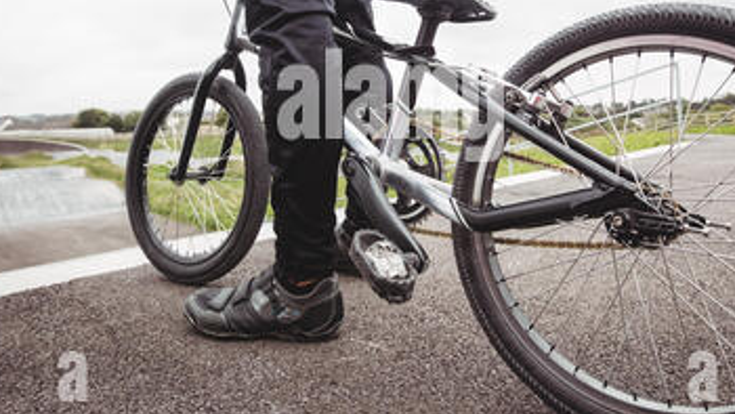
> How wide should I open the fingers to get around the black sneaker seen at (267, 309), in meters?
0.119 m
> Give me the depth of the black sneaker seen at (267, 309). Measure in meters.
1.021 m
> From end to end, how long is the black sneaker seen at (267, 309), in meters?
0.280 m
